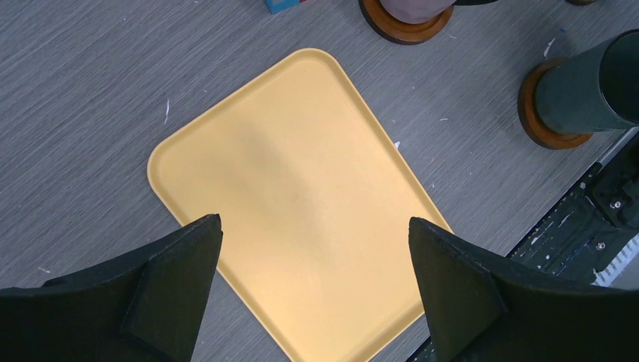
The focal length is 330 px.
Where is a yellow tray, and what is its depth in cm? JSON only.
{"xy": [285, 162], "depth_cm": 33.9}
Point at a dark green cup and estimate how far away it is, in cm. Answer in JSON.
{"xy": [586, 93], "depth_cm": 31.6}
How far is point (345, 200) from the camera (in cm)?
35.1
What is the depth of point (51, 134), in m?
0.302
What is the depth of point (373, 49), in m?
0.355
